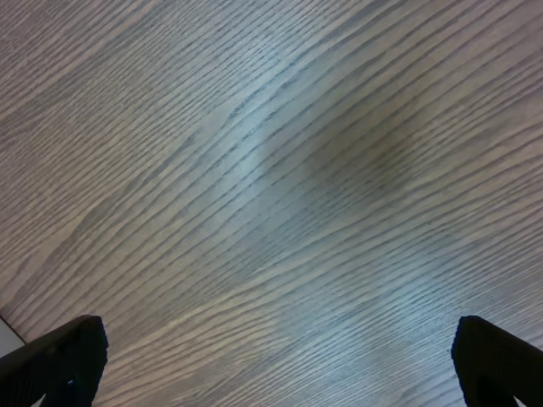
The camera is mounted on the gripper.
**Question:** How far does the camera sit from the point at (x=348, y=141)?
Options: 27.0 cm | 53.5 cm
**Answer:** 27.0 cm

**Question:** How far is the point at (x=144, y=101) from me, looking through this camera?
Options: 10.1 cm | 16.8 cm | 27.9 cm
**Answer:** 27.9 cm

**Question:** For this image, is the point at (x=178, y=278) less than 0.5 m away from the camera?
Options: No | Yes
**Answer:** Yes

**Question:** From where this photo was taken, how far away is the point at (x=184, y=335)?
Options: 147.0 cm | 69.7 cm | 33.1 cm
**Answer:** 33.1 cm

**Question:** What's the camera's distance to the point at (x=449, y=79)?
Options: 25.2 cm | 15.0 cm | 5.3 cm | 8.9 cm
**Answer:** 25.2 cm

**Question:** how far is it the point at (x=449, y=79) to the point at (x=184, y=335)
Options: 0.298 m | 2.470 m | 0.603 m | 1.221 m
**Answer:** 0.298 m

